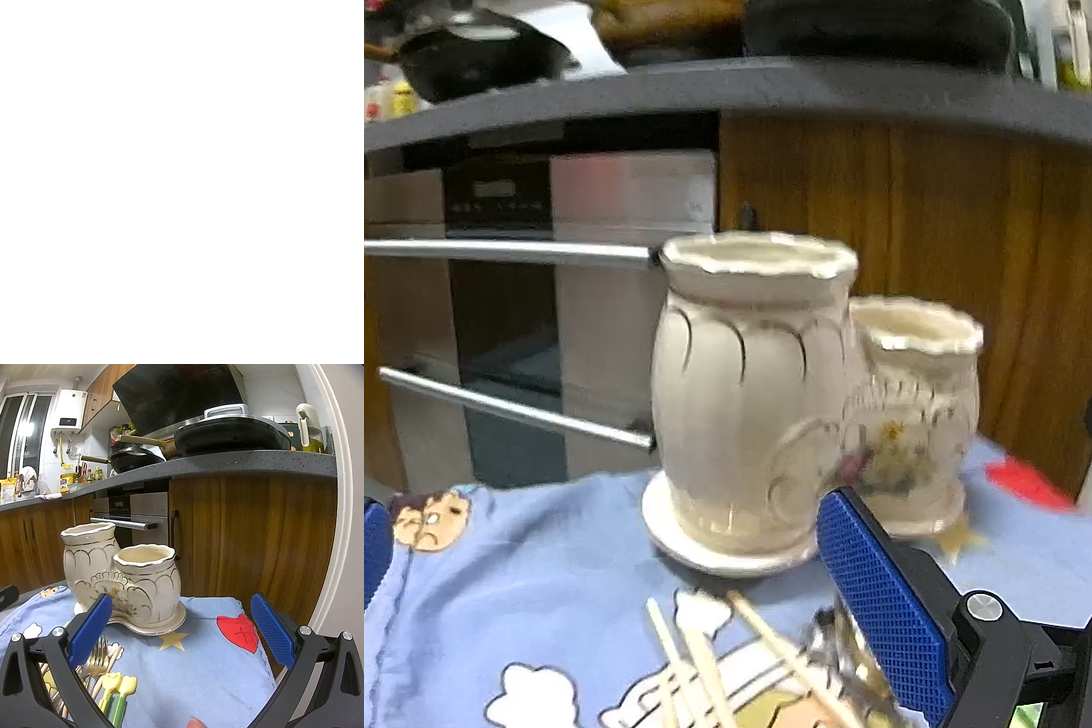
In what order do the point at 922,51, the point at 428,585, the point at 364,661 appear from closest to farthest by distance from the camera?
the point at 364,661
the point at 428,585
the point at 922,51

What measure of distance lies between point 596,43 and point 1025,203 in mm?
1015

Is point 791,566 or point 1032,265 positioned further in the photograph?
point 1032,265

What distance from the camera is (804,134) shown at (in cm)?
46.9

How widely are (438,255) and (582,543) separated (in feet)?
1.661

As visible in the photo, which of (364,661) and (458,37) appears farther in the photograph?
(458,37)

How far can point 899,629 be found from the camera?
0.080 metres

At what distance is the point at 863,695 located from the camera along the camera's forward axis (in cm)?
18.3

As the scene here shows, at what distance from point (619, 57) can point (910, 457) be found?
759mm

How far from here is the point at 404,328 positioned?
2.378 ft

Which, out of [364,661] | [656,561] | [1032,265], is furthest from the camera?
[1032,265]

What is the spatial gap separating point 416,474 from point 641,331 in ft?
1.914

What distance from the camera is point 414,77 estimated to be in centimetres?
76.8

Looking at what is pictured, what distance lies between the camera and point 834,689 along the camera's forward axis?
18.8 centimetres

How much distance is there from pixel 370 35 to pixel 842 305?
5.664ft

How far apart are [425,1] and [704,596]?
159.9 centimetres

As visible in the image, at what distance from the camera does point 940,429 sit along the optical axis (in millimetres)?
236

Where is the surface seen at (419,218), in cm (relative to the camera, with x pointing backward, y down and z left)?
(-64.4, -21.3, 43.3)

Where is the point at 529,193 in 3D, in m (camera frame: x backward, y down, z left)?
(-0.578, -0.207, 0.232)

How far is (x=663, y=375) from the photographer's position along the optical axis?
0.727ft

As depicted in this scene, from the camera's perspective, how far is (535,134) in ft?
2.261

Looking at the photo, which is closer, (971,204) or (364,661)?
(364,661)

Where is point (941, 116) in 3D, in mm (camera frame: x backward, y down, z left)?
(-404, -209, -199)
